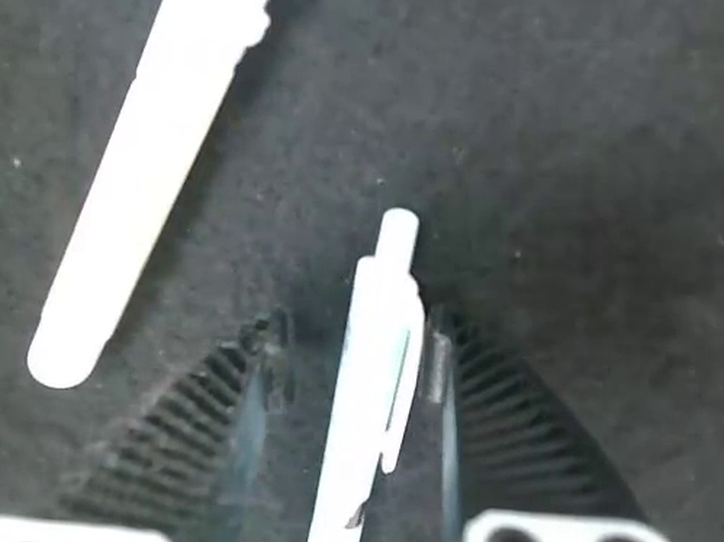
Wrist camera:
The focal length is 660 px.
Kindly provide the distance between the point at [494, 370] and the point at [73, 374].
[A] 42 millimetres
[B] 78 millimetres

[B]

Guess how far the point at [565, 218] is from the lens.
[A] 156 millimetres
[B] 108 millimetres

[B]

the depth at the point at [702, 344]?
[A] 120 millimetres
[B] 264 millimetres

[A]

The point at [73, 374] — depth?
[A] 187 millimetres
[B] 124 millimetres
[C] 283 millimetres

[B]

